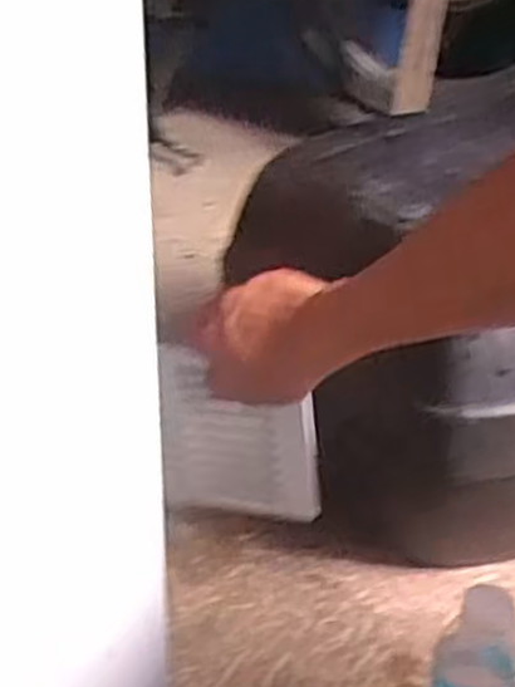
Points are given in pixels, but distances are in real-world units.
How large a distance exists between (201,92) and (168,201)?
0.215 m

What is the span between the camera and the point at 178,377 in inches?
29.31

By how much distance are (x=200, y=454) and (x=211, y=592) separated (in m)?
0.115

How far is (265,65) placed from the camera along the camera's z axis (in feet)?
5.359

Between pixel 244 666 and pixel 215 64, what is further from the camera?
pixel 215 64

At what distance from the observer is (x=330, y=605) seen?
788 millimetres

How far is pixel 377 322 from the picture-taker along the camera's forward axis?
0.586 meters

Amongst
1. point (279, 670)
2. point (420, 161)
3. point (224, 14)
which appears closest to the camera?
point (279, 670)

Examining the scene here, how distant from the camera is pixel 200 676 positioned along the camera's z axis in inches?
28.26

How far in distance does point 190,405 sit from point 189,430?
29mm

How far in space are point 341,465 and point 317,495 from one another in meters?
0.042

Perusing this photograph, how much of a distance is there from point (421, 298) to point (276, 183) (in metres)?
0.326

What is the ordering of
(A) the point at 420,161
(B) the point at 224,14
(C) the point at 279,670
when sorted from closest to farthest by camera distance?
(C) the point at 279,670 < (A) the point at 420,161 < (B) the point at 224,14

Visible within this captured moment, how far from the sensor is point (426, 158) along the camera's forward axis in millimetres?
831

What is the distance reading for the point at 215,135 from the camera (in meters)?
1.660

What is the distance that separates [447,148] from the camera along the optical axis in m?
0.843

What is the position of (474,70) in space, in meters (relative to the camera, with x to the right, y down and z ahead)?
(0.343, -0.425, 1.584)

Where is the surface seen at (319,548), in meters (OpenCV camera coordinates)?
(0.055, 0.180, 0.845)

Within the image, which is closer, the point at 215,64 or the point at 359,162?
the point at 359,162

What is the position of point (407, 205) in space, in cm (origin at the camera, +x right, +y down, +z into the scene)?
(11.4, -10.3, 75.1)

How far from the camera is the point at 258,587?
806mm

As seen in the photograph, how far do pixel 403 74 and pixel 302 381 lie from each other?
1.058 m
